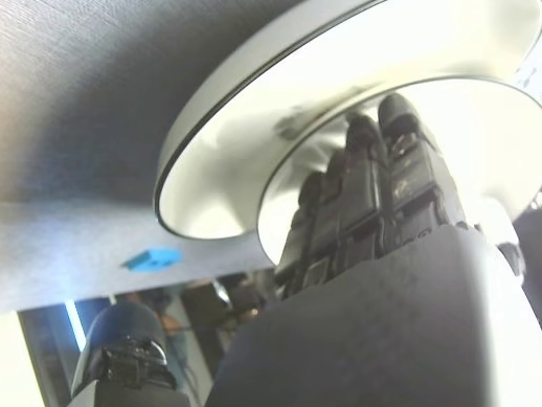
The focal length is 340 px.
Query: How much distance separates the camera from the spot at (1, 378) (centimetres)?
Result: About 42.4 cm.
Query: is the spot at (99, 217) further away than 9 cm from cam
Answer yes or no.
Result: Yes.
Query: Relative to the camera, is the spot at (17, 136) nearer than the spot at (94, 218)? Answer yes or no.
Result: Yes.
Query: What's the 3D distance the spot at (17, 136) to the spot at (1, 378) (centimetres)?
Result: About 46.2 cm.
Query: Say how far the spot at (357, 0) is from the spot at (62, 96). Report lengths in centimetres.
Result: About 8.8 cm.
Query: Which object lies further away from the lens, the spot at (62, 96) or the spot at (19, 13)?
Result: The spot at (62, 96).
